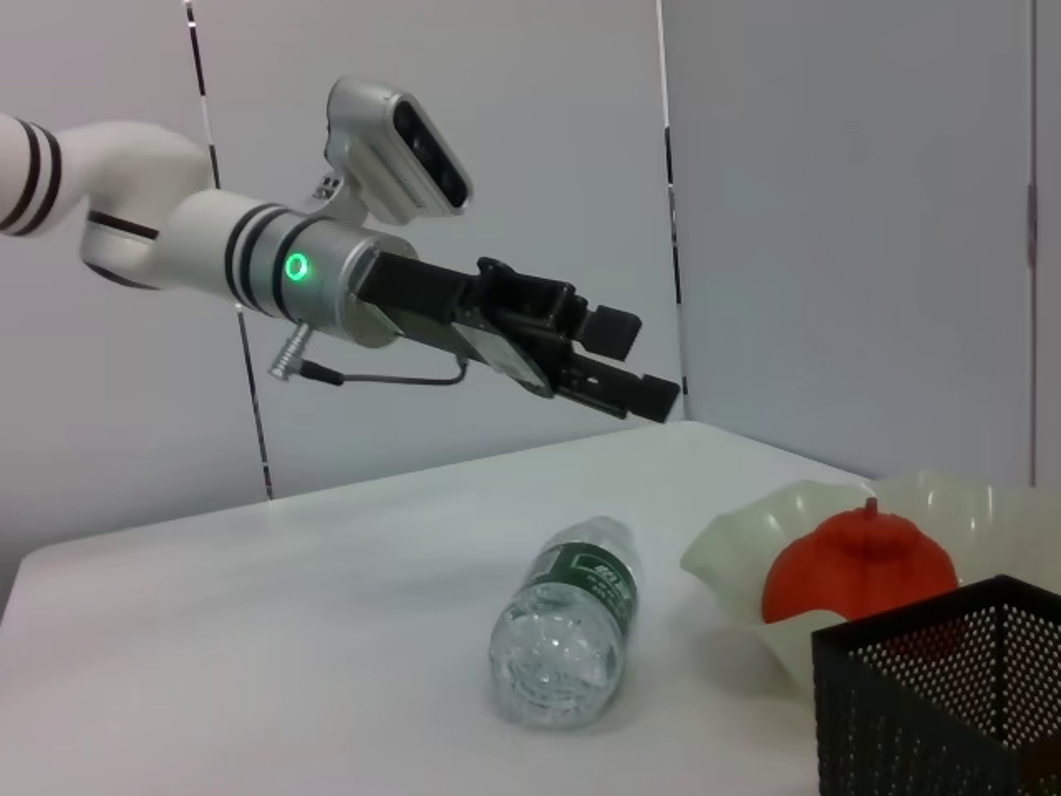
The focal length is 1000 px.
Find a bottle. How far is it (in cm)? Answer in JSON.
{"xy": [562, 637], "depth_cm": 43.8}
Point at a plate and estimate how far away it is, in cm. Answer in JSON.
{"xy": [740, 549], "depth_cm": 51.5}
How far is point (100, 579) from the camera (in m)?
0.702
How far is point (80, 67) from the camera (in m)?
0.775
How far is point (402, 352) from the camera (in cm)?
90.2
